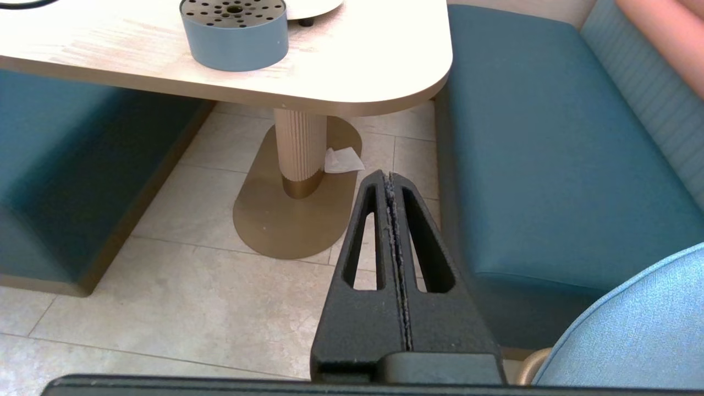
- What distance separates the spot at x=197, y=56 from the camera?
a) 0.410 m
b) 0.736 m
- a)
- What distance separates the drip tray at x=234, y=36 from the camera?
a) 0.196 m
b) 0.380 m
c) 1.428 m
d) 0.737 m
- b)
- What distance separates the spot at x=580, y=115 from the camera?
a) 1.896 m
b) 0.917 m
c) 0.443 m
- b)
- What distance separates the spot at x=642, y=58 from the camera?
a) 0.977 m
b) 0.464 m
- a)
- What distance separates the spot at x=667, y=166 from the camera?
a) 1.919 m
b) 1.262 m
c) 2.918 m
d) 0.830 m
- d)
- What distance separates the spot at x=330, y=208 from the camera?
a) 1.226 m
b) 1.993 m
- a)
